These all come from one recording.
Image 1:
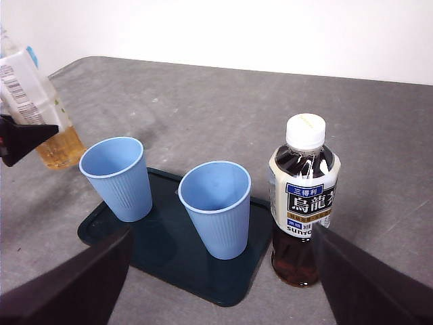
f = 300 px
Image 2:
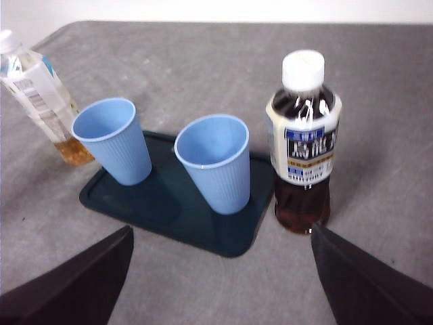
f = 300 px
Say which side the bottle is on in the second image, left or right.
right
